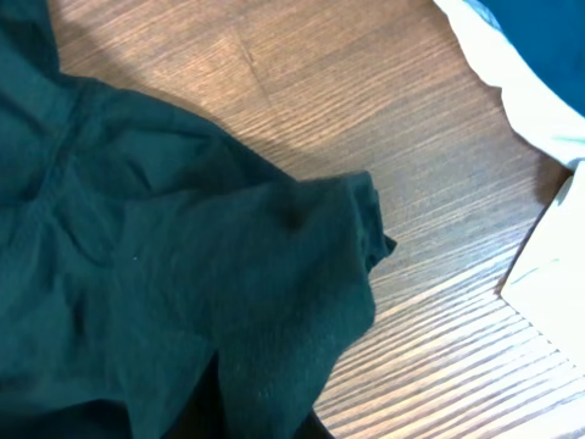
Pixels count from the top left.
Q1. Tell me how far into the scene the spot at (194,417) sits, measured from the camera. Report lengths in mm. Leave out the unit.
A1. 59

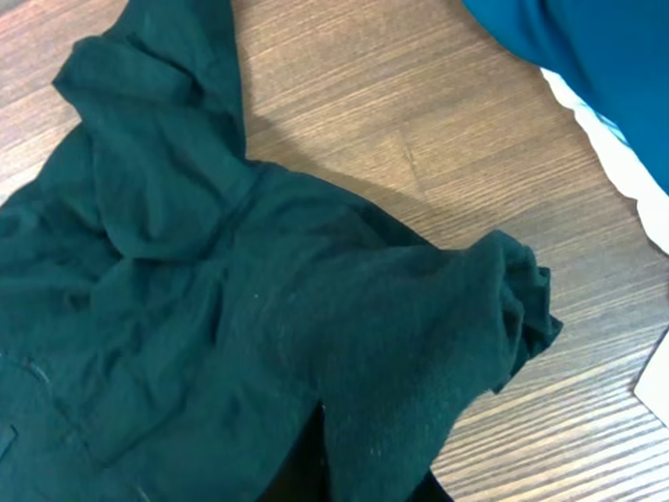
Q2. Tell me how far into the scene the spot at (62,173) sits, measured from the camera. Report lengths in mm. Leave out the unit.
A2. 383

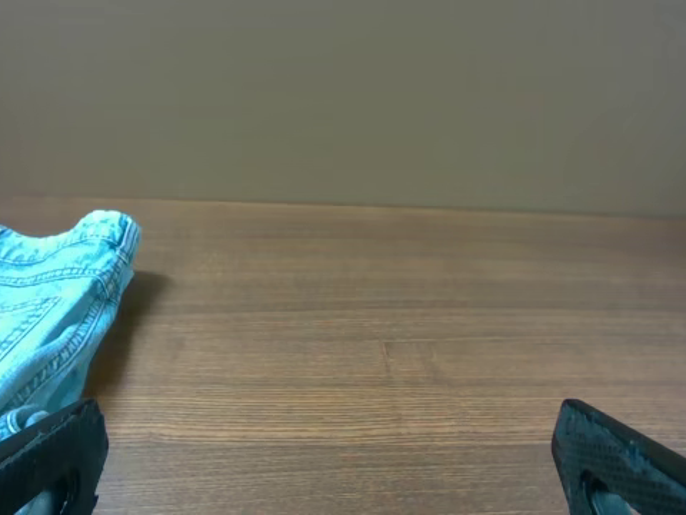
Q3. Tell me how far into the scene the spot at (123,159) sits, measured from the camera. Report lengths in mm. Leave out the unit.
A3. 568

